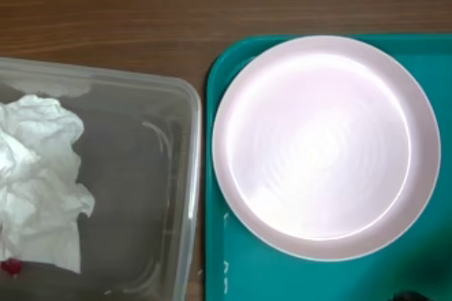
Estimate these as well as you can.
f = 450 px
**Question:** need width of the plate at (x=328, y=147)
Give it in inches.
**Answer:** About 7.4 inches, judging by the image.

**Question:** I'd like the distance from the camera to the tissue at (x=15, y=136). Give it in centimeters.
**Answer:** About 34.9 centimeters.

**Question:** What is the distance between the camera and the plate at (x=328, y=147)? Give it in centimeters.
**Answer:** The plate at (x=328, y=147) sits about 38.4 centimeters away.

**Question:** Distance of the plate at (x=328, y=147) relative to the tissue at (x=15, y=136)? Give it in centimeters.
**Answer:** They're about 26.1 centimeters apart.

